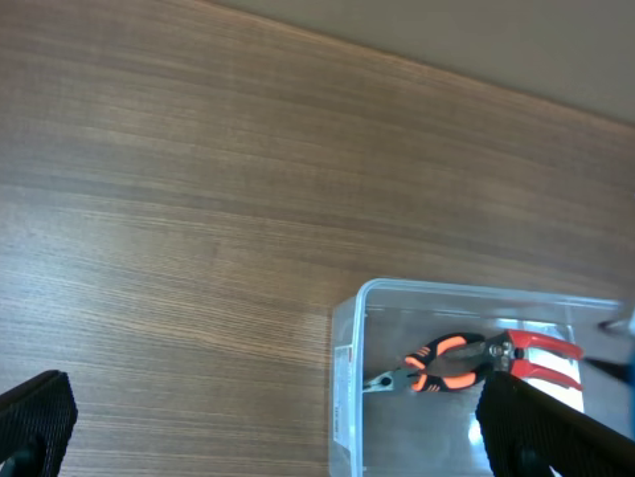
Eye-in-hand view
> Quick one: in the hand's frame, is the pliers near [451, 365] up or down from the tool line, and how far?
The TCP, moving up or down in the gripper frame to center on the pliers near [451, 365], needs to go 23.8 cm down.
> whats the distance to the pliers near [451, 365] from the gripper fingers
The fingertips are 40.0 cm from the pliers near [451, 365].
